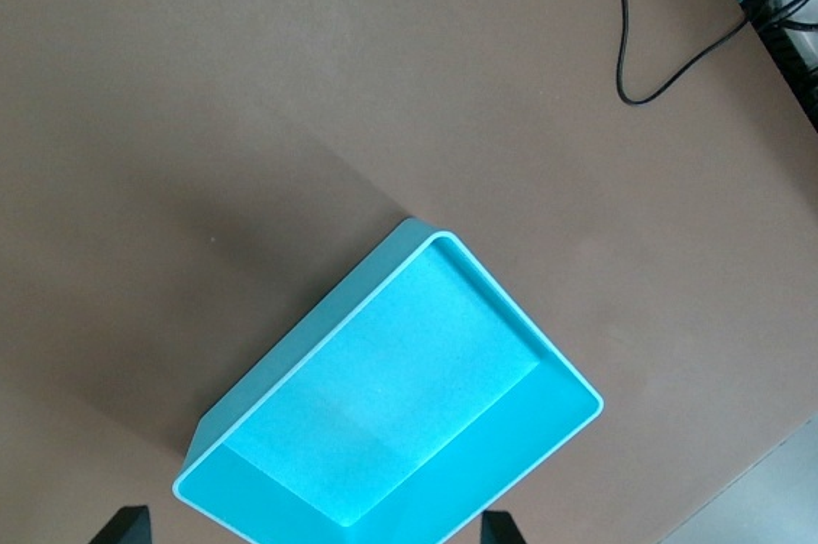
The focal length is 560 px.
How far forward until the jaws are level with the bin @ (391, 418)?
around 16.7 in
Does reaching the bin @ (391, 418) mean moving the hand left or right?
right
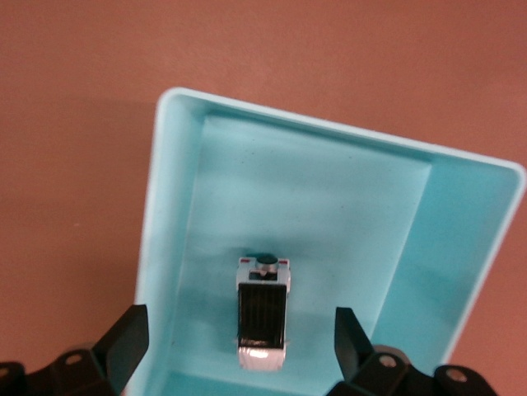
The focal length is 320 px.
How far forward until the jaws are level with the jeep toy @ (263, 312)?
around 4.2 in
Does reaching the jeep toy @ (263, 312) mean moving the hand left or right?
right
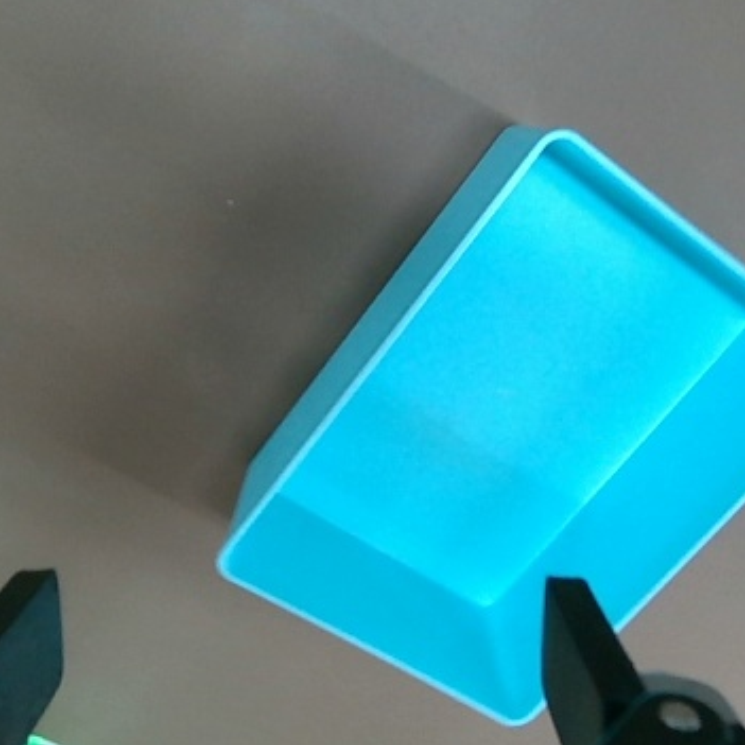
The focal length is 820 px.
How far forward until the jaws are level with the bin @ (550, 425)?
around 15.9 in
Does reaching the bin @ (550, 425) mean moving the hand left or right?
right
